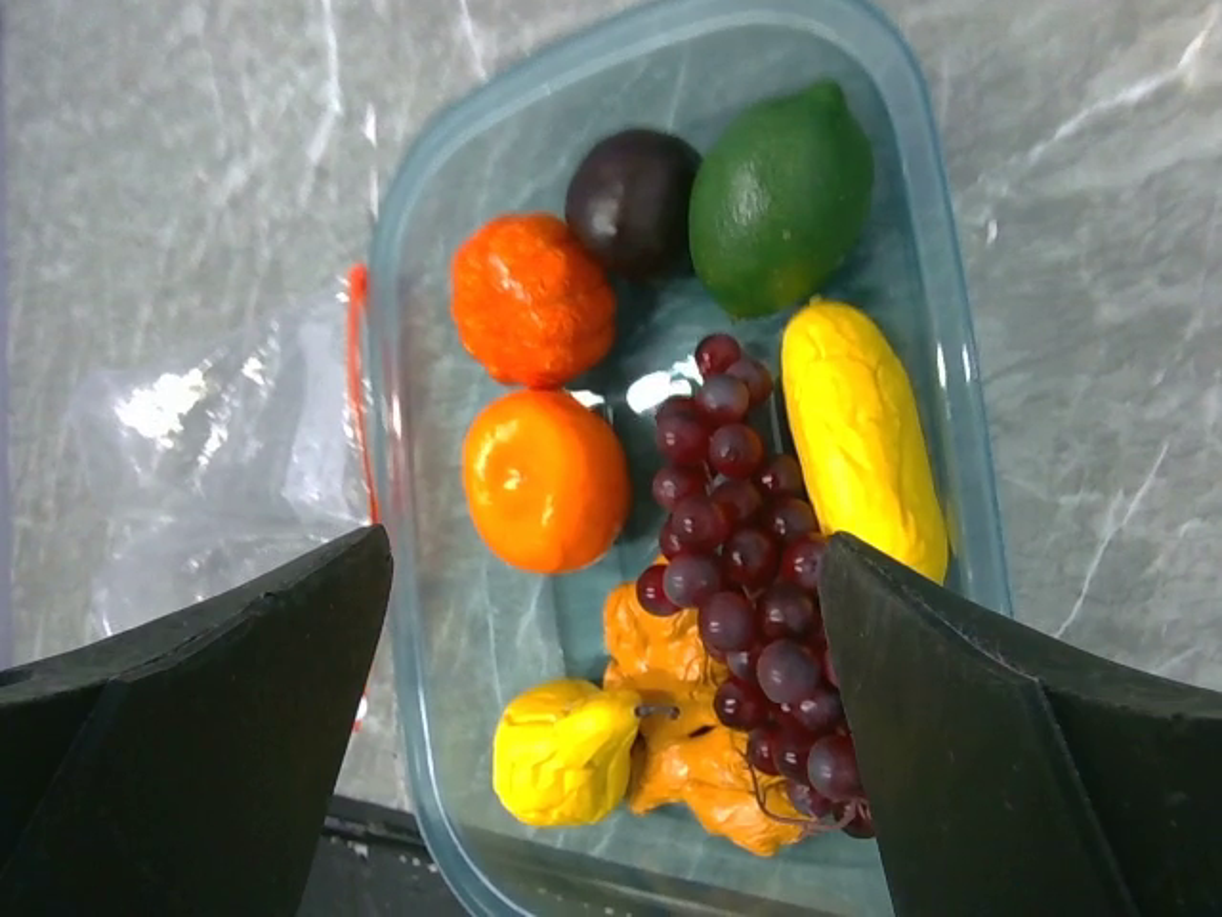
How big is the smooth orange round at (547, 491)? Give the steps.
True size ≈ 8.1 cm
Edge pixels: (531, 390), (561, 571)
Apparent size = sqrt((561 - 531)^2 + (571 - 390)^2) = 183 px
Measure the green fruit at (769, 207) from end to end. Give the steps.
True size ≈ 7.3 cm
Edge pixels: (692, 249), (872, 152)
Apparent size = sqrt((872 - 692)^2 + (249 - 152)^2) = 204 px
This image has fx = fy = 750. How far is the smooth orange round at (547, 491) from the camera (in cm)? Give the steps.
Distance from the camera = focal length * true size / apparent size = 750 * 8.1 / 183 = 33.2 cm
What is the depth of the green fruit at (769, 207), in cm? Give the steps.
Distance from the camera = focal length * true size / apparent size = 750 * 7.3 / 204 = 26.8 cm
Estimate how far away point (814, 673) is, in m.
0.244
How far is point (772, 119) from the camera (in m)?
0.266
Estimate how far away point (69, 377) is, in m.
0.647
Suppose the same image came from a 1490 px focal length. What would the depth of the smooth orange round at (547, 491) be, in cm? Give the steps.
Distance from the camera = focal length * true size / apparent size = 1490 * 8.1 / 183 = 66.0 cm
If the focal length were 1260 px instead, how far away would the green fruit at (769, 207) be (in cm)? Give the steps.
Distance from the camera = focal length * true size / apparent size = 1260 * 7.3 / 204 = 45.1 cm
